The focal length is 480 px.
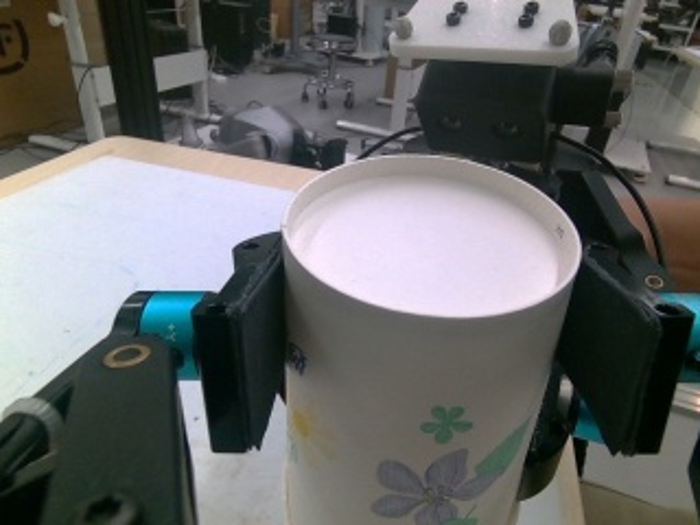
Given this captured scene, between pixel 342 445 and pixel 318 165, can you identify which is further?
pixel 318 165

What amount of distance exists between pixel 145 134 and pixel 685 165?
10.348ft

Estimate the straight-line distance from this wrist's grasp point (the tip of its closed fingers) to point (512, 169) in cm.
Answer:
7.5

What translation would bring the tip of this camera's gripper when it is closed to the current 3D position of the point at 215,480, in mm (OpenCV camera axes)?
(-82, 100, 125)

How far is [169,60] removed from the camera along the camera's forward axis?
2246mm

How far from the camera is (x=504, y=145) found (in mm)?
154

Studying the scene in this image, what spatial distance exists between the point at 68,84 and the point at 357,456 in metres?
2.71

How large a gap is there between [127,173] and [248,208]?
15.7 centimetres

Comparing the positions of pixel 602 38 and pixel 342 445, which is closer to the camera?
pixel 342 445

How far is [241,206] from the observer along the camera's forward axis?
0.49m

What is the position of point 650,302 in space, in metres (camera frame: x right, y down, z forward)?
(0.048, 0.006, 0.073)

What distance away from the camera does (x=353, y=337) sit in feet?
0.26

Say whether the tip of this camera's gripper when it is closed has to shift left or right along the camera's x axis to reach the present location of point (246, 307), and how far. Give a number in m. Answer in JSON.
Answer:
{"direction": "left", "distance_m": 0.033}

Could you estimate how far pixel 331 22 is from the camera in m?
4.20

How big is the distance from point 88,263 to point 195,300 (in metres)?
0.35

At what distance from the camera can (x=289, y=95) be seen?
3.31 m

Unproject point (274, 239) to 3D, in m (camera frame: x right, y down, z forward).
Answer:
(-0.016, -0.005, 0.102)

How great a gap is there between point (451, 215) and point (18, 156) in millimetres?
2474

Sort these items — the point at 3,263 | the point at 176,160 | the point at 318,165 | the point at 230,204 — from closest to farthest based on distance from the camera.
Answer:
the point at 3,263
the point at 230,204
the point at 176,160
the point at 318,165

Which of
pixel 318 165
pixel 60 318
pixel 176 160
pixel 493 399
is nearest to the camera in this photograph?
pixel 493 399

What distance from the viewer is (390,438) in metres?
0.09

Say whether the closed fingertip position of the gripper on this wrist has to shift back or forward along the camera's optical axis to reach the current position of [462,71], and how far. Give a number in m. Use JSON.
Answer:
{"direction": "forward", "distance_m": 0.029}

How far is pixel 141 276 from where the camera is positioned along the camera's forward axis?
37.7 cm

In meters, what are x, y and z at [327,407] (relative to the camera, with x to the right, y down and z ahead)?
(-0.004, 0.028, 0.091)

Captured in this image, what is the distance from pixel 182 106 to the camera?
2.75 metres

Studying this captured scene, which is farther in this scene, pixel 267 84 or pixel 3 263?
pixel 267 84

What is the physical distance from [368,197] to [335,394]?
0.147 feet
